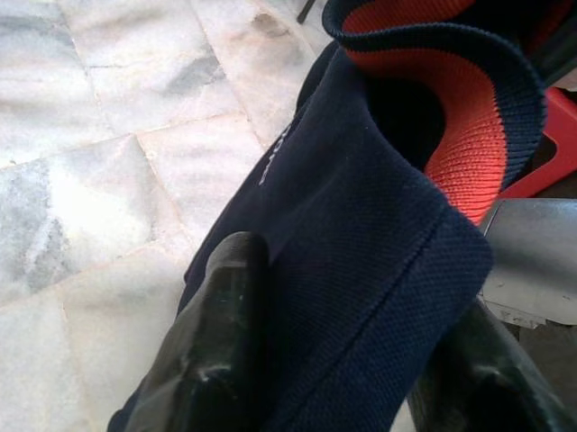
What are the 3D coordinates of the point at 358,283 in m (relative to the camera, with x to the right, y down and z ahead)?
(0.011, 0.011, 0.061)

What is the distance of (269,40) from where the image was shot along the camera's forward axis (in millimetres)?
1074

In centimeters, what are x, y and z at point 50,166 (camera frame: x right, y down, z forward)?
(-48.3, -9.9, 72.6)

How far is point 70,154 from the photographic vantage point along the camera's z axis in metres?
0.750

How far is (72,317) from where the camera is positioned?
0.650 meters

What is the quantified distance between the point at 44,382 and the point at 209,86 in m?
0.718

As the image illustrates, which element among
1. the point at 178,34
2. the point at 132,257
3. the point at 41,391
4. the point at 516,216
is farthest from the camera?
the point at 178,34

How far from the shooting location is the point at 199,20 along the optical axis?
999mm

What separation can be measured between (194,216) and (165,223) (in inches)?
2.46

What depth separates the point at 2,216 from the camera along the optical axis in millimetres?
665

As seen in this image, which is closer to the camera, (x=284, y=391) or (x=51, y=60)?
(x=284, y=391)

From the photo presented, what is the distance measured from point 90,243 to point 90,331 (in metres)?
0.165

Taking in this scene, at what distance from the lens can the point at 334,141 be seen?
0.087 meters

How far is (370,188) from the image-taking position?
0.217 ft

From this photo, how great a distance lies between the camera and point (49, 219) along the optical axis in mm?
691

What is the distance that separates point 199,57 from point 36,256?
613 millimetres

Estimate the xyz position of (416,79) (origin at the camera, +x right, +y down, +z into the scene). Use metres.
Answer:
(0.025, -0.027, 0.072)

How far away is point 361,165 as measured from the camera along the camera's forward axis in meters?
0.069

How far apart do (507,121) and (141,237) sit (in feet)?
2.499

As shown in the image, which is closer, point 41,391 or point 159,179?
point 41,391

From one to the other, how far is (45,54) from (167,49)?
267 mm

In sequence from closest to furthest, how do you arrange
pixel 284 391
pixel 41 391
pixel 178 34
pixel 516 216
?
pixel 284 391
pixel 516 216
pixel 41 391
pixel 178 34

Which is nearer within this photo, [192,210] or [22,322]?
[22,322]
